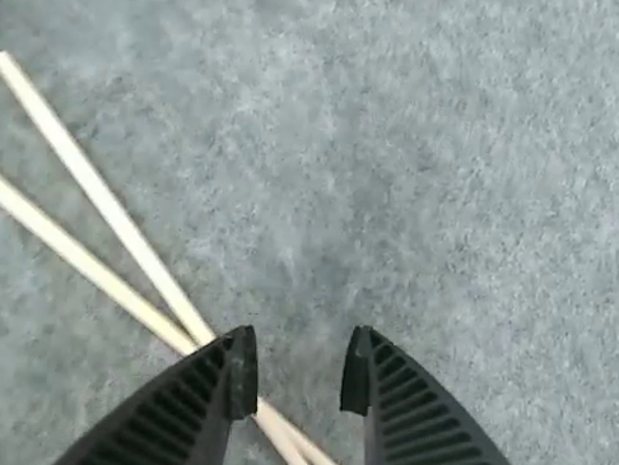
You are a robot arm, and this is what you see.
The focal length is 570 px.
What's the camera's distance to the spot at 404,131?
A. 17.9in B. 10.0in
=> B. 10.0in
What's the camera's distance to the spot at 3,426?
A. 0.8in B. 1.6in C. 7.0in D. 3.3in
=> C. 7.0in
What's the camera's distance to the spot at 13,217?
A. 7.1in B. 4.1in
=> A. 7.1in
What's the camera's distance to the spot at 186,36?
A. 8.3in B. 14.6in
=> A. 8.3in
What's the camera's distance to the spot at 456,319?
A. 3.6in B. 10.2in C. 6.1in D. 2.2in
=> B. 10.2in
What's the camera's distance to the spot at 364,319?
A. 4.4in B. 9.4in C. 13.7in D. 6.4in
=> B. 9.4in
